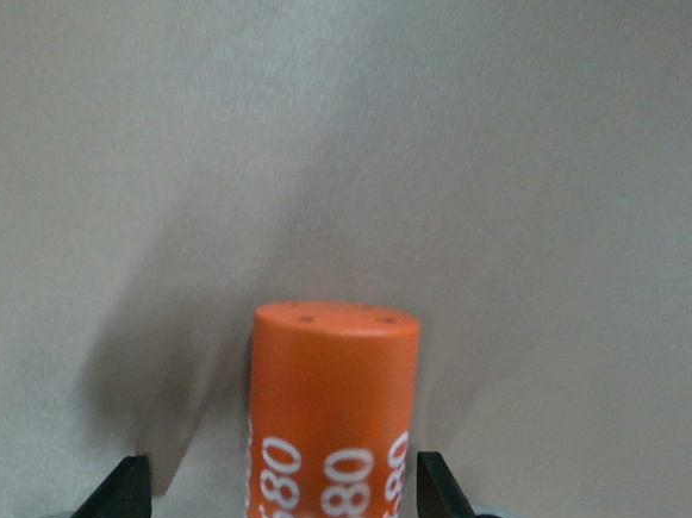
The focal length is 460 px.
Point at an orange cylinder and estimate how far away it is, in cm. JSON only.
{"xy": [332, 362], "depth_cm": 10.9}
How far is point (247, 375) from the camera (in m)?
0.15
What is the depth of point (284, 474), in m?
0.11
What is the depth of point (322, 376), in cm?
10.9
